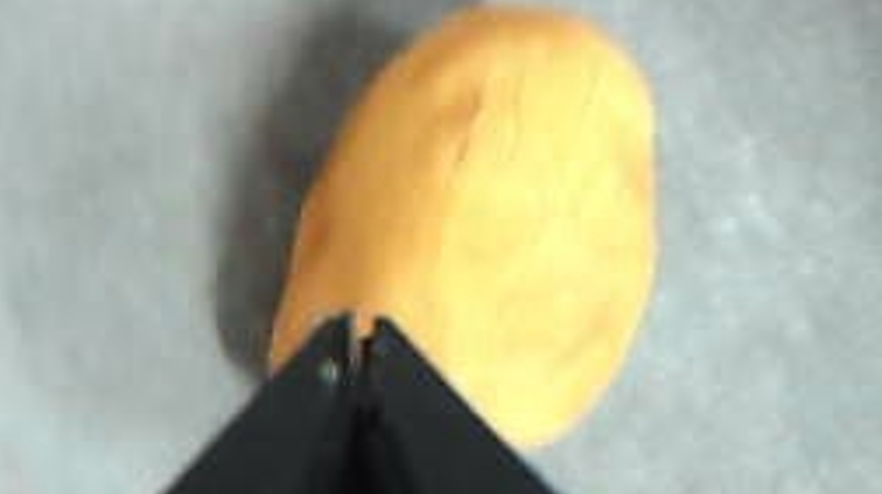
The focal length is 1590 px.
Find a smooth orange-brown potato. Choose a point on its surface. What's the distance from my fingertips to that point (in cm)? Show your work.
Where the fingertips would meet: at (354, 372), depth ≈ 13.3 cm
Smooth orange-brown potato: at (474, 204), depth ≈ 26.0 cm
Ahead = object depth - fingertip depth = 26.0 - 13.3 = 12.7 cm
Right of the fingertips ≈ 2.0 cm
Down from the fingertips ≈ -0.2 cm
Straight-line distance = sqrt(ahead^2 + right^2 + down^2) = sqrt(12.7^2 + 2.0^2 + (-0.2)^2) = 12.9 cm
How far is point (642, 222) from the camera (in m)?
0.278
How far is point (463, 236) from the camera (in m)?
0.257
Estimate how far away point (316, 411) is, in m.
0.110
